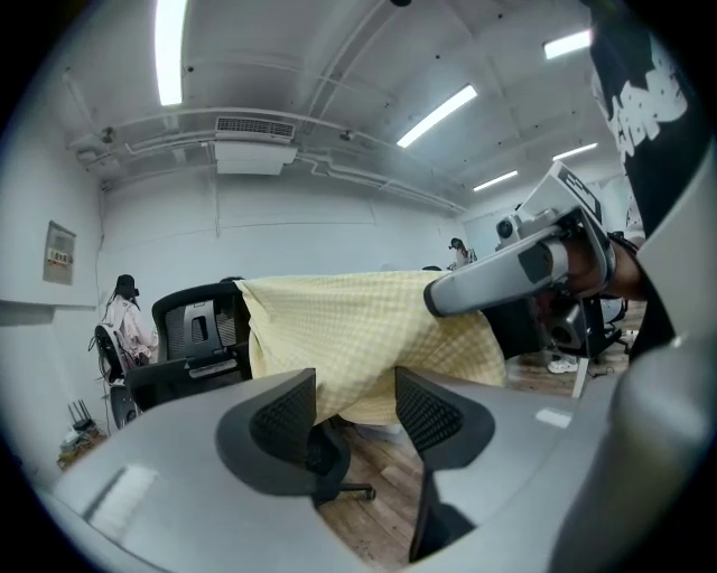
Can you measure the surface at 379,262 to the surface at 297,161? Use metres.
2.30 m

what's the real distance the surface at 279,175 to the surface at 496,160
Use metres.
5.40 m

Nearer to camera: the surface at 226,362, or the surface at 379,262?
the surface at 226,362

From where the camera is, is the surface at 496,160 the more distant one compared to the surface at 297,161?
yes

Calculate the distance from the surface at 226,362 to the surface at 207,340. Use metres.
0.05 m

